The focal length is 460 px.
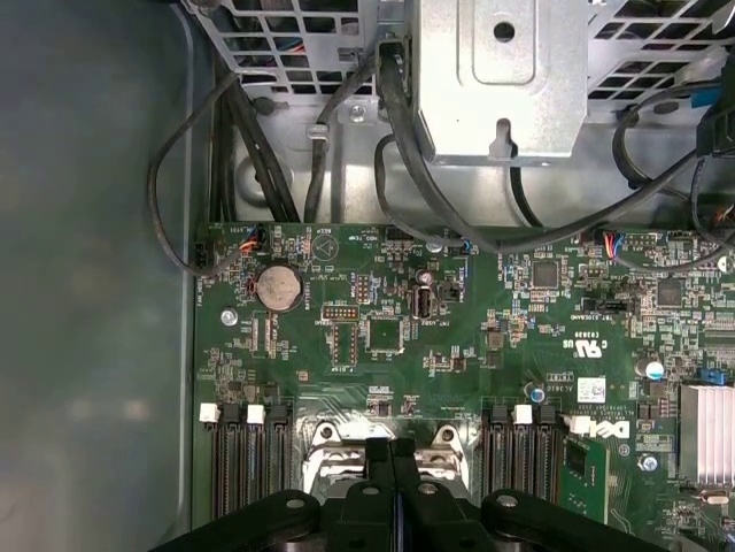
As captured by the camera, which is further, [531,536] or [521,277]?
[521,277]

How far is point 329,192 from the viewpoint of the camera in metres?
0.227

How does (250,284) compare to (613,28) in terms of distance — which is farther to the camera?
(250,284)

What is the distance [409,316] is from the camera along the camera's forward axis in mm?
211

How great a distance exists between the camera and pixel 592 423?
0.687 feet

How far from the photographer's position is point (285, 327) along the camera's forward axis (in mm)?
211

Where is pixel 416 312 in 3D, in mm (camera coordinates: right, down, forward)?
(22, 13, 198)

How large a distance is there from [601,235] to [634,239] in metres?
0.027

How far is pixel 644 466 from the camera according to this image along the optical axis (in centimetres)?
20.7

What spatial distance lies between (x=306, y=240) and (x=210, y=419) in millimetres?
88

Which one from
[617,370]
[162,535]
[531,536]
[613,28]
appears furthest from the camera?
[617,370]

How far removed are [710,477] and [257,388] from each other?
0.677 feet

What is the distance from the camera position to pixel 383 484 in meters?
0.117

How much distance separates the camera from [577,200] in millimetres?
224

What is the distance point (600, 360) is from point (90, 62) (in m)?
0.229

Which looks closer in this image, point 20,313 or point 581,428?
point 20,313

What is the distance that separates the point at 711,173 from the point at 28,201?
27.9 centimetres

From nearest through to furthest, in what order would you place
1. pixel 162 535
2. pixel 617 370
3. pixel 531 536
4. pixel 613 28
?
1. pixel 531 536
2. pixel 613 28
3. pixel 162 535
4. pixel 617 370

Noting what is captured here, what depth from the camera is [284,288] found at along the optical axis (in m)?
0.205

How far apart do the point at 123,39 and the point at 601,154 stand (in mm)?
212

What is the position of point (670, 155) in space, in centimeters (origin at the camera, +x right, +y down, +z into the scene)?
(15.2, -6.2, 22.5)

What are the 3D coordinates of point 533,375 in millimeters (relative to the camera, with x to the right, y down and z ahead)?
(78, 43, 210)

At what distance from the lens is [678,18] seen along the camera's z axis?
0.497 ft
